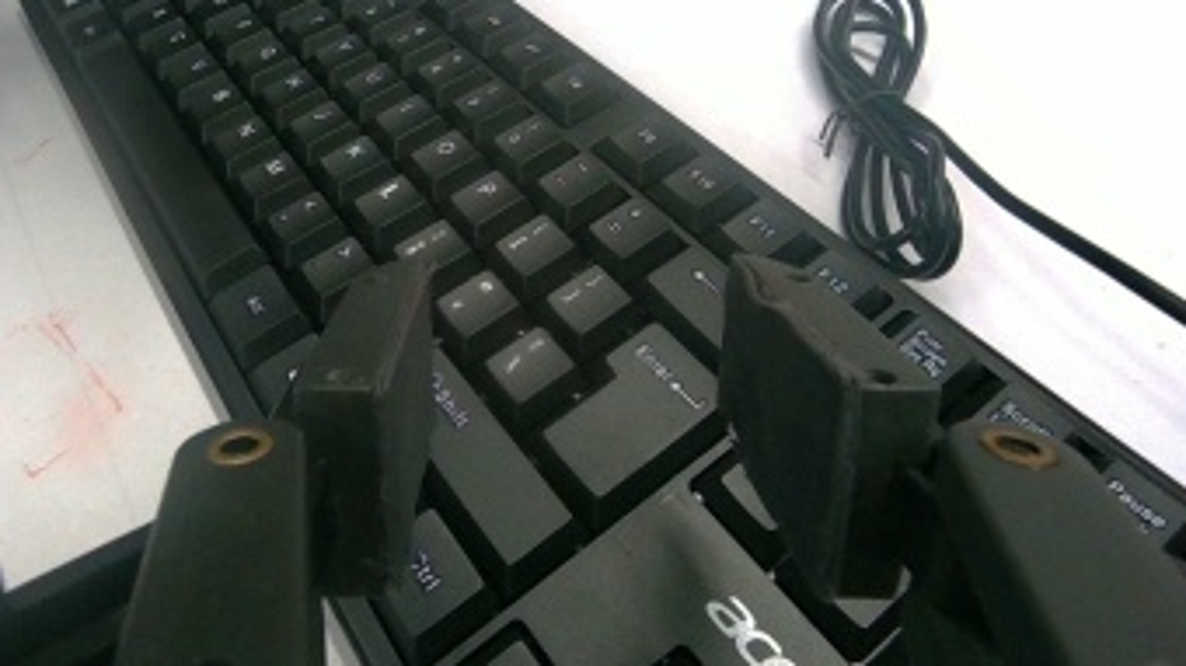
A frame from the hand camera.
the key seen at (643, 423) max extent	3.5 centimeters
the key seen at (643, 423) width (real)	2.0 centimeters
the key seen at (643, 423) distance from viewpoint	14.0 centimeters
camera-to-keyboard distance	20.2 centimeters
